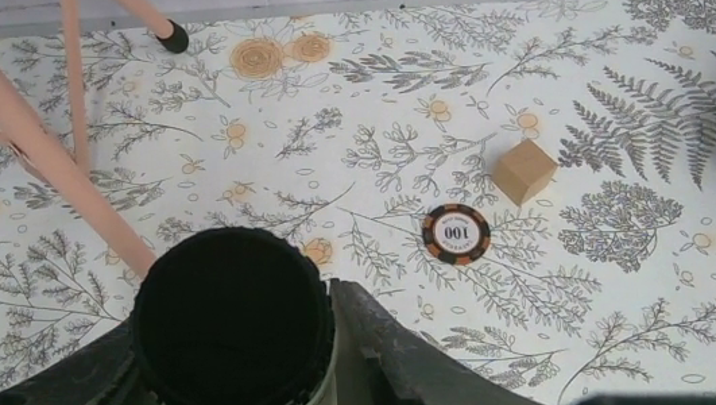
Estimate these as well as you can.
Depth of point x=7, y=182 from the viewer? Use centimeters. 37.5 centimeters
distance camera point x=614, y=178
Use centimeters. 38.2 centimeters
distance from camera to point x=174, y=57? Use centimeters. 42.7 centimeters
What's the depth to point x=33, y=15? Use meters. 0.444 meters
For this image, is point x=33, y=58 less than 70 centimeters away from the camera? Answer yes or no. yes
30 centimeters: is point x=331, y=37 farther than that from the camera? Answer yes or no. yes
